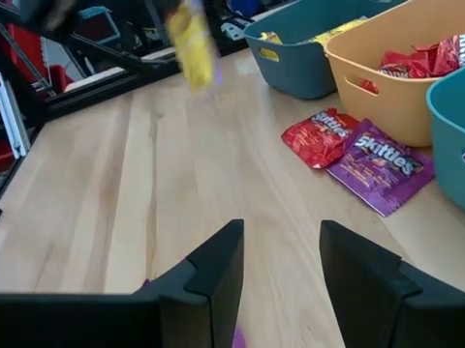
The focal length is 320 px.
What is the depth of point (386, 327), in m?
0.064
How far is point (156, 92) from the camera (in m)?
0.558
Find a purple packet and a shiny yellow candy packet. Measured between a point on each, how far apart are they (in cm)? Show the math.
Purple packet: pixel (383, 169), depth: about 26.8 cm
Shiny yellow candy packet: pixel (187, 23), depth: about 25.4 cm
Difference across the image: about 20.1 cm
Depth difference = 26.8 - 25.4 = 1.4 cm
Total distance = sqrt(difference across the image^2 + depth difference^2) = sqrt(20.1^2 + 1.4^2) = 20.1 cm
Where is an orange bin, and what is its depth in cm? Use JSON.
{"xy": [423, 20], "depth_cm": 36.5}
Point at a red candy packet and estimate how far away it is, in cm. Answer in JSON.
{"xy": [314, 138], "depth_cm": 32.8}
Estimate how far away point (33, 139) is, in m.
0.553
